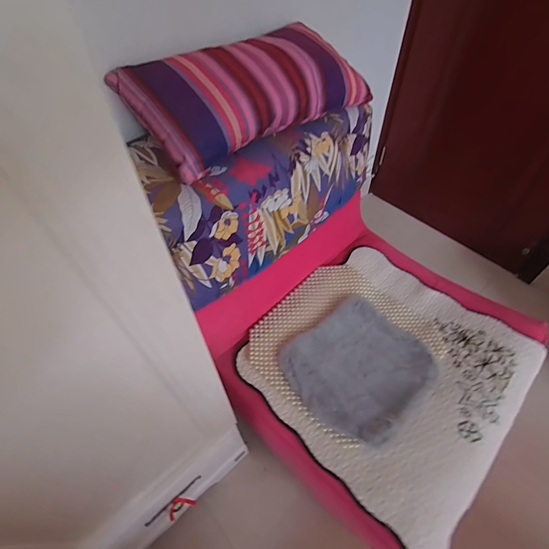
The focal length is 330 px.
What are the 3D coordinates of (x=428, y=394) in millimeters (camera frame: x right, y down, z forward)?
(375, 292, 806)

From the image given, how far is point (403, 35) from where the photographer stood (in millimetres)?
1294

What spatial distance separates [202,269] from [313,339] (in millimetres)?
364

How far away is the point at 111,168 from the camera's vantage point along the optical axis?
10.14 inches

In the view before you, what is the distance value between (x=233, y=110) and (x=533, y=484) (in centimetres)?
186.2

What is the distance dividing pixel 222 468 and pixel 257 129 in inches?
37.26

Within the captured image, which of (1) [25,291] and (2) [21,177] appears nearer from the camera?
(2) [21,177]

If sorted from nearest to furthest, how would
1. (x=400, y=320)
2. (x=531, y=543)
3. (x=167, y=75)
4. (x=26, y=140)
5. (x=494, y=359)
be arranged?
(x=26, y=140)
(x=167, y=75)
(x=494, y=359)
(x=400, y=320)
(x=531, y=543)

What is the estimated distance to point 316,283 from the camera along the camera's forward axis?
40.47 inches

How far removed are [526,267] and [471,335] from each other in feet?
2.55

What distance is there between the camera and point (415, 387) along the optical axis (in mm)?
817

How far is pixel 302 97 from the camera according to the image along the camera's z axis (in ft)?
2.42

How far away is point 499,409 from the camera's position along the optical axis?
0.78 meters

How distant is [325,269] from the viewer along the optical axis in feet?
3.45

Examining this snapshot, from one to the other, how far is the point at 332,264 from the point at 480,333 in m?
0.46

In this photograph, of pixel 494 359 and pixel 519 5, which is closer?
pixel 494 359

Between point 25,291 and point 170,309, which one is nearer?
point 25,291

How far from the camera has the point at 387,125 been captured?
5.116 feet

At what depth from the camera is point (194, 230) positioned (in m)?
0.68

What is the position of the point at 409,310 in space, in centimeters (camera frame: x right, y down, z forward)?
(40.0, 10.8, 98.1)

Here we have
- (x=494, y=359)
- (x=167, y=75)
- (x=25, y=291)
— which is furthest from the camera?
(x=494, y=359)

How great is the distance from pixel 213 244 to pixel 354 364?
1.582ft

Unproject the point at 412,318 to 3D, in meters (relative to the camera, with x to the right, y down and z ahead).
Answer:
(0.403, 0.129, 0.967)
